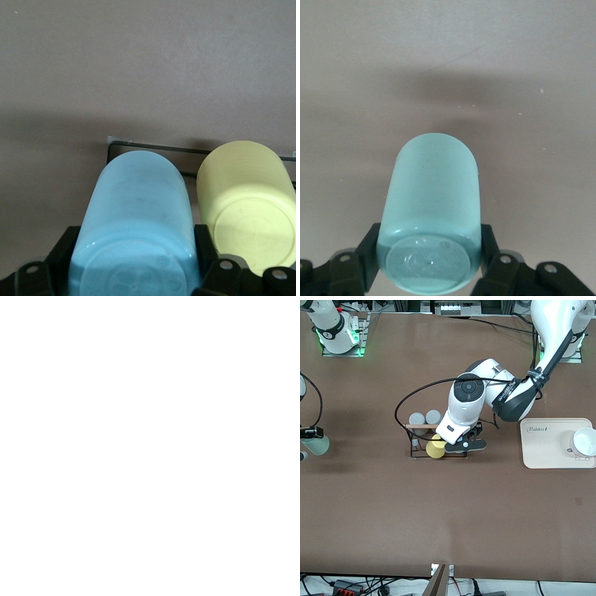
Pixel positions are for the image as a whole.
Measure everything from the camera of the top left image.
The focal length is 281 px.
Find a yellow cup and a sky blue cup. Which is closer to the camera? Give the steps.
Yellow cup: at (252, 205), depth: about 14.9 cm
Sky blue cup: at (136, 225), depth: about 11.5 cm
Comparison: 11.5 < 14.9
Closer to the camera: sky blue cup
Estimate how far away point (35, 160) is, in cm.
30.6
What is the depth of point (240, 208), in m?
0.150
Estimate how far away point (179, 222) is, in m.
0.127
